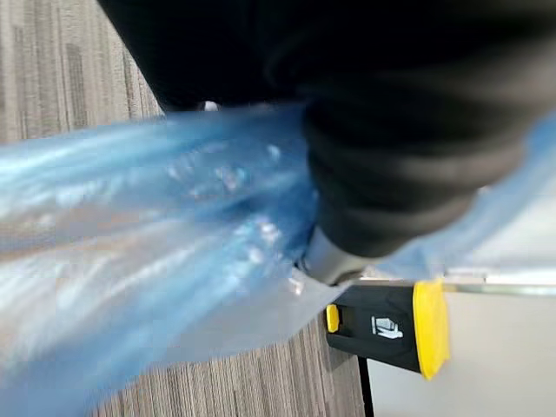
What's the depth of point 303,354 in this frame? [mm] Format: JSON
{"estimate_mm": 936}

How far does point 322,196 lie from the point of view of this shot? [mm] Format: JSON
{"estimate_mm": 72}

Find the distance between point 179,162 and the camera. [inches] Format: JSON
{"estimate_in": 3.6}

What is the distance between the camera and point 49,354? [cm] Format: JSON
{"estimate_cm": 9.8}

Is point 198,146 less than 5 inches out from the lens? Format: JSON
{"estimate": true}

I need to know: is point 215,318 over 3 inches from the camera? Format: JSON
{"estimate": true}

